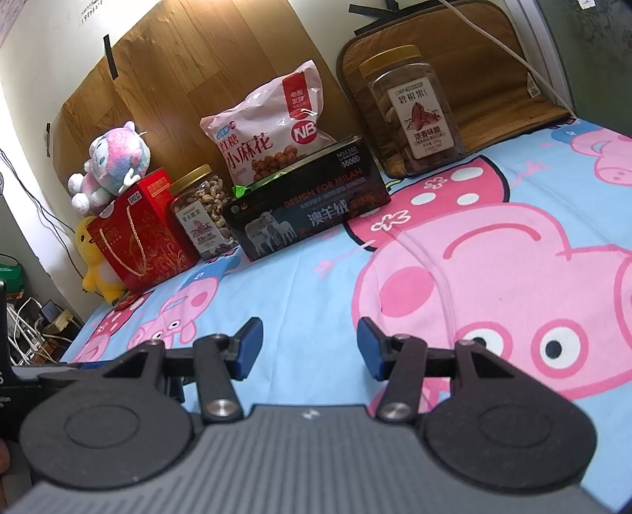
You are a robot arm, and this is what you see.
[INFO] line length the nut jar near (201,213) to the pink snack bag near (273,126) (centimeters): 19.0
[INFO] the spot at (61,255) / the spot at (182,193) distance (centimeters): 61.0
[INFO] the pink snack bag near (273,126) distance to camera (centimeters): 45.4
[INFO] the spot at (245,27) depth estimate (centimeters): 41.4
